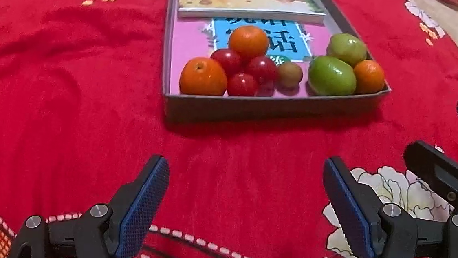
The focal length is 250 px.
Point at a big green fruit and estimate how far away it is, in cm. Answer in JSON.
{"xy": [331, 77], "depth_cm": 22.5}
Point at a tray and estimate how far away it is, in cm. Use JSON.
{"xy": [191, 36], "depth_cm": 27.3}
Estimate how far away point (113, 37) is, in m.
0.258
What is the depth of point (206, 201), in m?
0.171
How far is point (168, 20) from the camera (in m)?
0.242
